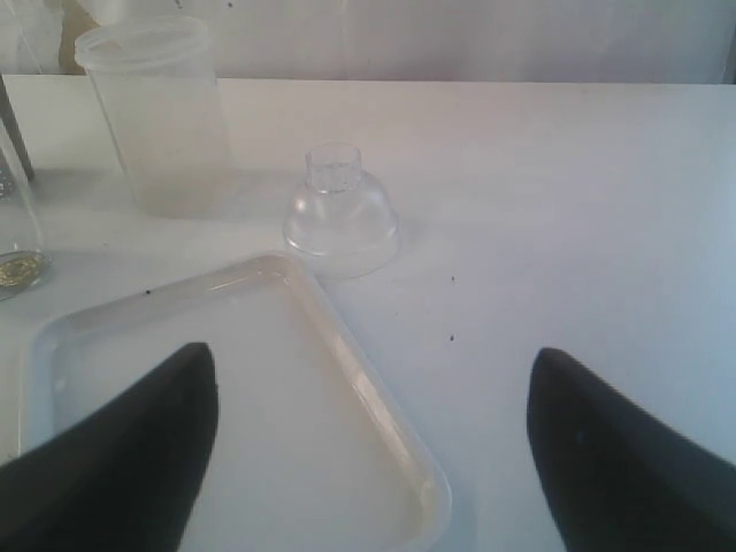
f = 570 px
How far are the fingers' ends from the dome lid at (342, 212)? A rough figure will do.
11 in

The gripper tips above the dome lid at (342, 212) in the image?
no

